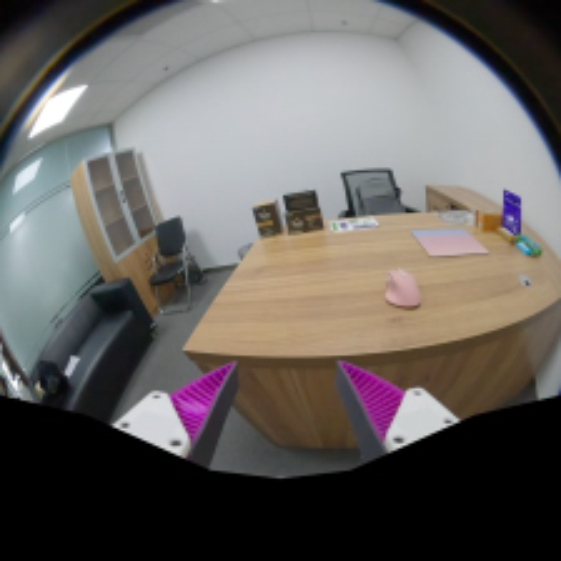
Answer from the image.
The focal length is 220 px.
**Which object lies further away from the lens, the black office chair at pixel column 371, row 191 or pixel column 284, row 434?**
the black office chair at pixel column 371, row 191

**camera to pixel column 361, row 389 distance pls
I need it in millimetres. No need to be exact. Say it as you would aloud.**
one hundred twelve millimetres

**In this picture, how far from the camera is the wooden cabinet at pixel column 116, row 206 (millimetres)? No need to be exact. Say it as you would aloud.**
one thousand six hundred twenty-one millimetres

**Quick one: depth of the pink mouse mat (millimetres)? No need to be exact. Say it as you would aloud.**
five hundred forty-nine millimetres

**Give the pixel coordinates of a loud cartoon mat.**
no loud cartoon mat in view

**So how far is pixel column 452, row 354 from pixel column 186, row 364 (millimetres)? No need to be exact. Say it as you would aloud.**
one thousand five hundred sixty-two millimetres

